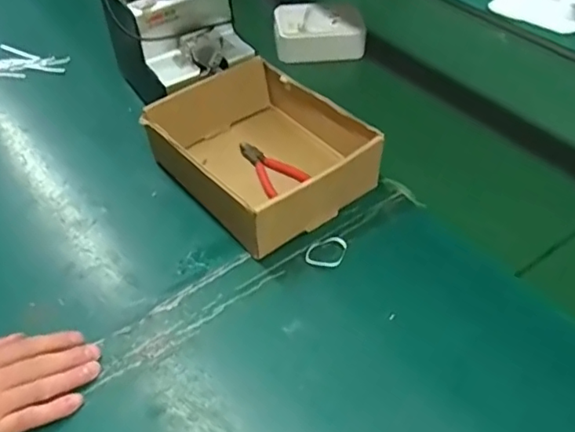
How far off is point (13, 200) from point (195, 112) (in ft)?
0.84

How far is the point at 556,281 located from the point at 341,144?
0.25 m

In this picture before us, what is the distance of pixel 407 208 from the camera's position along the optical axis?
0.63 metres

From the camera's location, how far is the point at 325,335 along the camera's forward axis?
20.75 inches

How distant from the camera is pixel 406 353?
0.51m

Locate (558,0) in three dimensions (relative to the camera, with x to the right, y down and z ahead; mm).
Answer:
(416, -332, 932)

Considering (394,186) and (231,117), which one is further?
(231,117)

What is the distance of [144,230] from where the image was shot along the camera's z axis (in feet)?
2.04

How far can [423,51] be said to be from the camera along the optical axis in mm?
935

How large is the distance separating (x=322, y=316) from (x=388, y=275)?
77mm

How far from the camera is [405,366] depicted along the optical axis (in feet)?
1.65

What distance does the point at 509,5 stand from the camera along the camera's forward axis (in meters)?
0.93

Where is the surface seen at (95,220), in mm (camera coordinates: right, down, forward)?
(-210, 5, 631)

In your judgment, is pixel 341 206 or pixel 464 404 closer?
pixel 464 404

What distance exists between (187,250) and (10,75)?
17.65 inches

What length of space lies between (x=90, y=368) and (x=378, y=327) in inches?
10.04

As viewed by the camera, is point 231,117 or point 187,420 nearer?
point 187,420

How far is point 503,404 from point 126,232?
0.39 m

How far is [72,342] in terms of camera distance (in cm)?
51.0

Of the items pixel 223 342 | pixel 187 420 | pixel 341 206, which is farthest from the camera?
pixel 341 206

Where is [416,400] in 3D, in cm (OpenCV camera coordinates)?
(10.4, 14.8, 48.2)

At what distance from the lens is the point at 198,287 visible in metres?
0.57

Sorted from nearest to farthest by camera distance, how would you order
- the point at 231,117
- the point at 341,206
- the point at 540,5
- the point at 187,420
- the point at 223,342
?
the point at 187,420, the point at 223,342, the point at 341,206, the point at 231,117, the point at 540,5
